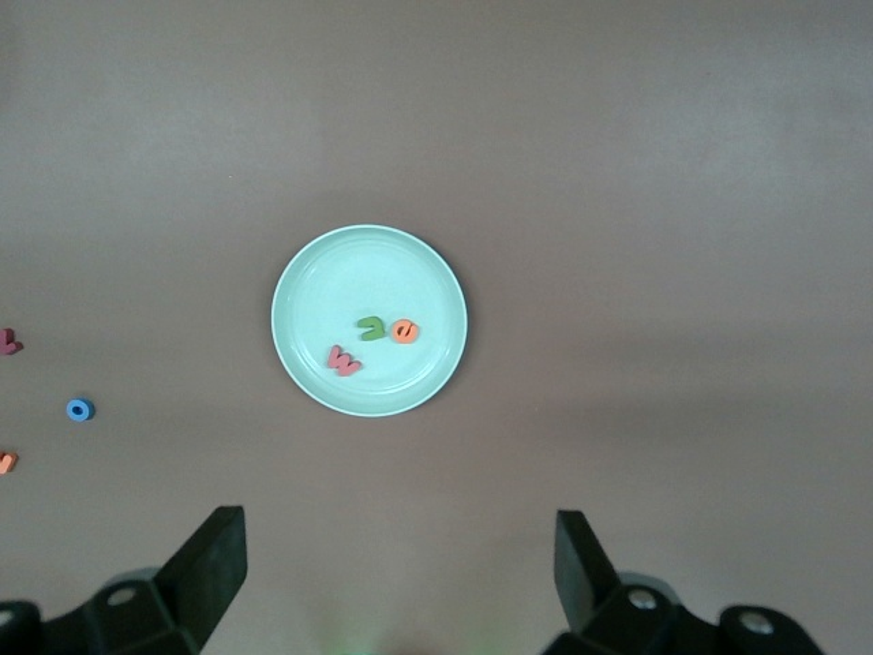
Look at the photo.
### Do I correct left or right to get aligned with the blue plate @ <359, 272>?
left

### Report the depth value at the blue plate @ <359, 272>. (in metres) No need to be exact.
0.54 m

